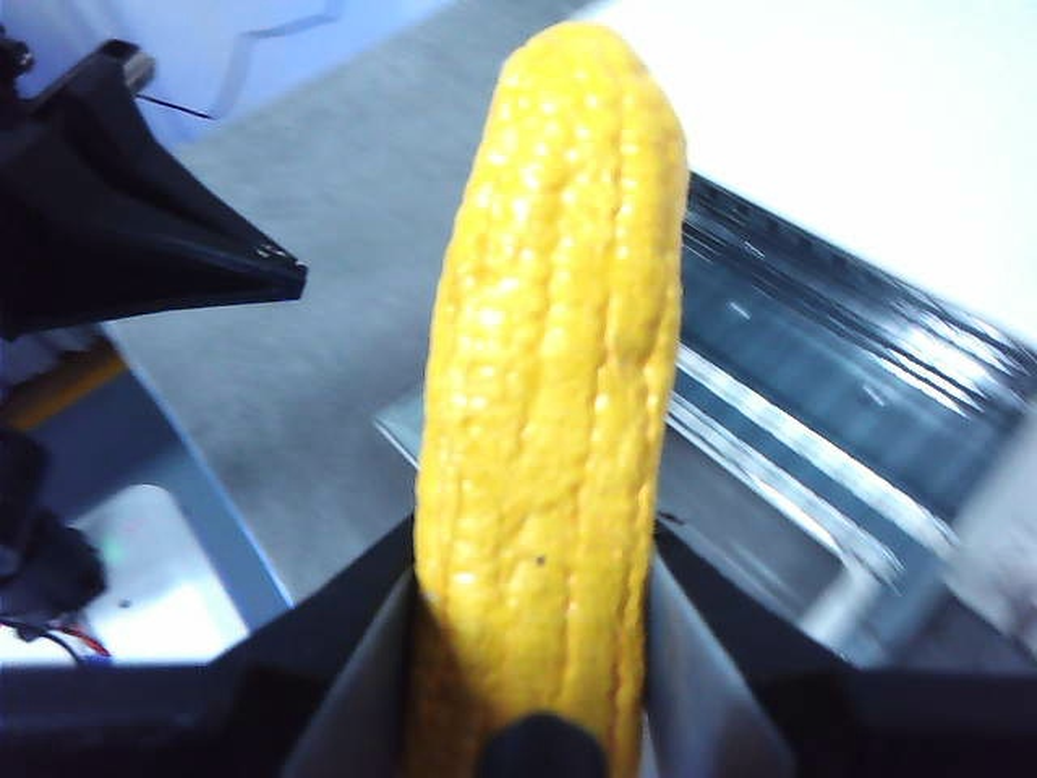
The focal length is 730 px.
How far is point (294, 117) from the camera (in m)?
0.755
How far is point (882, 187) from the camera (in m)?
0.299
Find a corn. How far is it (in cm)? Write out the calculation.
Pixel: (551, 324)
Edge pixels: (425, 393), (662, 415)
Apparent size = sqrt((662 - 425)^2 + (415 - 393)^2) = 238 px
True size: about 3.3 cm
Depth = focal length * true size / apparent size = 730 * 3.3 / 238 = 10.1 cm
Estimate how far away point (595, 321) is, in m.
0.096
